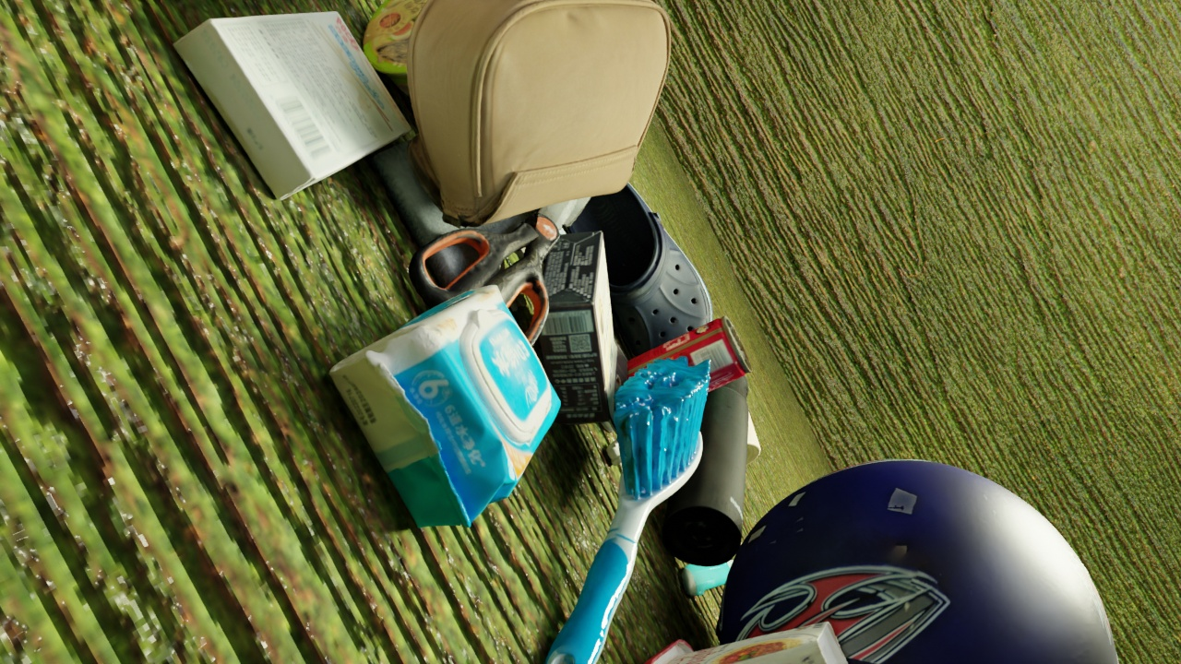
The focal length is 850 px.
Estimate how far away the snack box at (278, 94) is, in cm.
46.6
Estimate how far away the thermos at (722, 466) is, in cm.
81.6
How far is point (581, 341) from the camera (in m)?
0.615
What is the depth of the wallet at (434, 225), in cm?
57.6
